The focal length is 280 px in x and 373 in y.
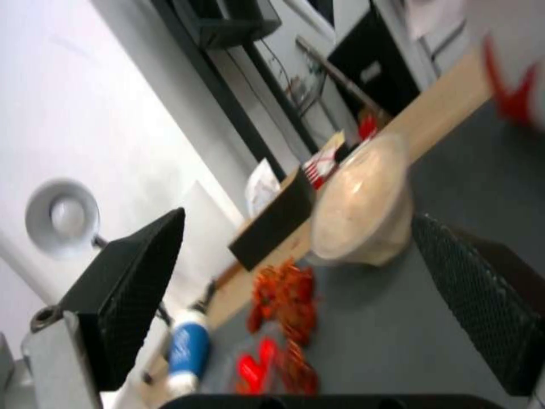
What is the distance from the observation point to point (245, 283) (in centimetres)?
70.8

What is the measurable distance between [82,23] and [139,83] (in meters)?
0.183

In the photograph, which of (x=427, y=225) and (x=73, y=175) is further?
(x=73, y=175)

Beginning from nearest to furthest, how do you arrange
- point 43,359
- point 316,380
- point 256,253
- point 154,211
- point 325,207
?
point 43,359
point 316,380
point 325,207
point 256,253
point 154,211

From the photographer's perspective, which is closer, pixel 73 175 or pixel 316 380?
pixel 316 380

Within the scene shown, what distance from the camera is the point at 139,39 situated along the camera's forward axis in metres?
0.788

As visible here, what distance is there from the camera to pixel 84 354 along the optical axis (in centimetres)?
6.8

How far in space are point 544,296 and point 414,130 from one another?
509mm

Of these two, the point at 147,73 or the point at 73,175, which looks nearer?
the point at 147,73

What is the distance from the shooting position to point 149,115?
77.3 centimetres

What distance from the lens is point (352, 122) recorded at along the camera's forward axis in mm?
2573

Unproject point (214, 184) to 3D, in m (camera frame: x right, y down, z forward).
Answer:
(-0.169, -0.042, 0.798)

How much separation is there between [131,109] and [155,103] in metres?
0.082

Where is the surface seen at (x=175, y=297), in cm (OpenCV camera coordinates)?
(-35.3, 25.7, 100.0)

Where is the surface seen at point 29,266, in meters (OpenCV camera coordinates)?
(-0.987, 0.192, 1.109)

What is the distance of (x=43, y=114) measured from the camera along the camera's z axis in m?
0.857

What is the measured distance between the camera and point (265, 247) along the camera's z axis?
70.6 centimetres

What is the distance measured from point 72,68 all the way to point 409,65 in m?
2.400

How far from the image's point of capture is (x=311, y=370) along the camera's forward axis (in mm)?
322

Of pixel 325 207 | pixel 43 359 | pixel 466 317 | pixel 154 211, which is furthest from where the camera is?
pixel 154 211

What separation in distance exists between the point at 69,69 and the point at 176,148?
350mm

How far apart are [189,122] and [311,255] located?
1.648 feet

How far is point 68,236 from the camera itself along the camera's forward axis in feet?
1.983
